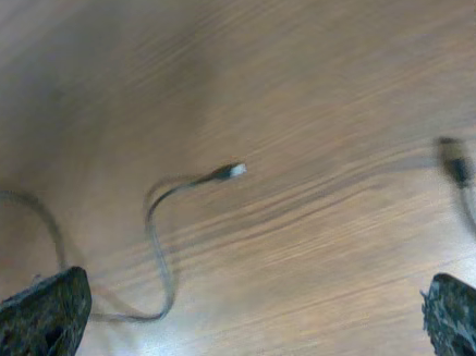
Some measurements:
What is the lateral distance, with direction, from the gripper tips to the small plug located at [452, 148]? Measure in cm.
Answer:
Estimate: 14.6 cm right.
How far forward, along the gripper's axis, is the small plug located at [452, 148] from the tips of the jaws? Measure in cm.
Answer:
18.0 cm or so.
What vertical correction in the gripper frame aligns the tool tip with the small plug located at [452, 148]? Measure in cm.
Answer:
It's 3.5 cm down in the gripper's frame.
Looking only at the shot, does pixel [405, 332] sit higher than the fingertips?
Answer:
No.
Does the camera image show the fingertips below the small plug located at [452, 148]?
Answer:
Yes.
